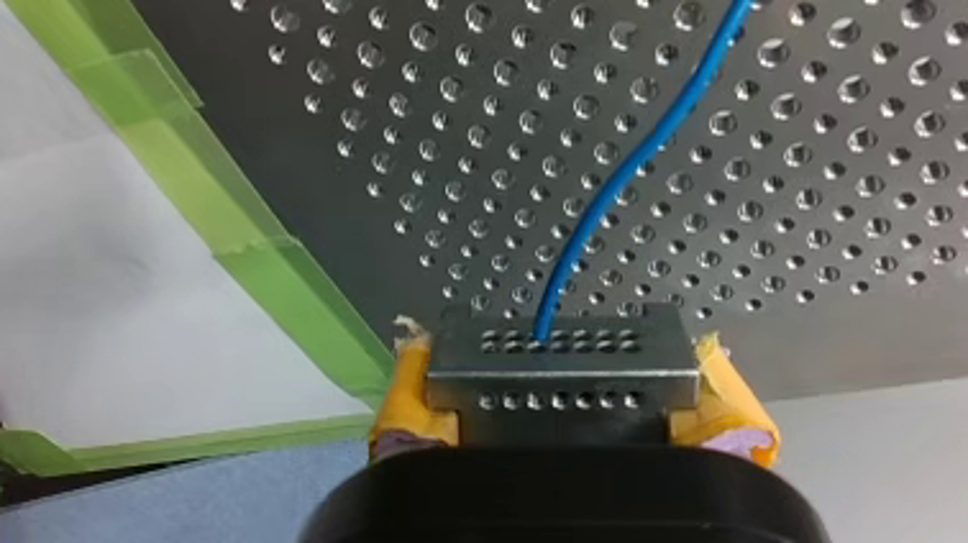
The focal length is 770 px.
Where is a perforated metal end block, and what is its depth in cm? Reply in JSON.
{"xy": [590, 385], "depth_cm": 11.3}
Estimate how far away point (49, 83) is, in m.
0.281
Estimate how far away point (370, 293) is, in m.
0.342
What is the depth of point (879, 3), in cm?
22.0
